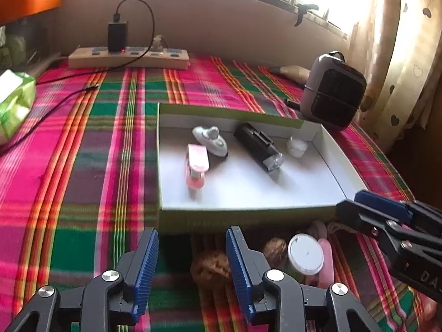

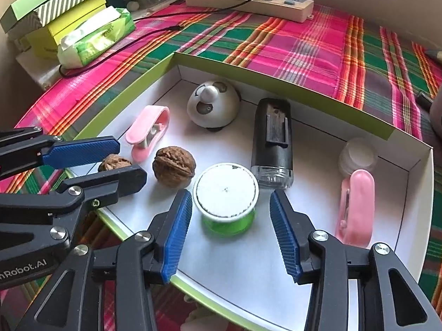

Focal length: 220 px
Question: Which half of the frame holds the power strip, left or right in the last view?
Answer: Right.

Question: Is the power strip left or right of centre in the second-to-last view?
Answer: Left.

